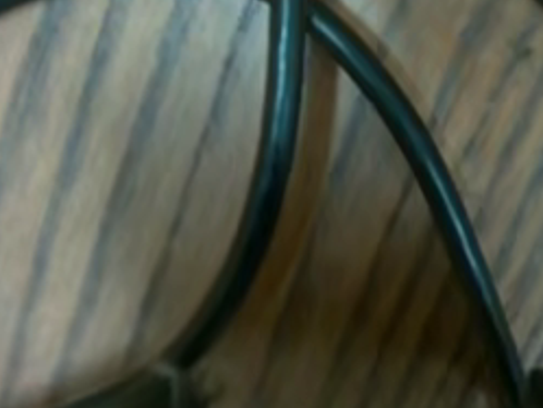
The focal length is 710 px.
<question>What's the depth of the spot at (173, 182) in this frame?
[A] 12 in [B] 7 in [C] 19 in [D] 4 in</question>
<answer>[D]</answer>
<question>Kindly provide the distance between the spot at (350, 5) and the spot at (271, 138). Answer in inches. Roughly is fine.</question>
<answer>1 in</answer>
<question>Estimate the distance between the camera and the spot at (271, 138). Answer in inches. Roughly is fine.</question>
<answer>4 in</answer>
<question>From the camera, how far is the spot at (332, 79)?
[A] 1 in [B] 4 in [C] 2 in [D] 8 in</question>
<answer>[B]</answer>
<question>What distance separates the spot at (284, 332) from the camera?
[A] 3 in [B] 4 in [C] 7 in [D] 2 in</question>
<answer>[B]</answer>
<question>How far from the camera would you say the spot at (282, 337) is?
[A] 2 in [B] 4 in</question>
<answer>[B]</answer>
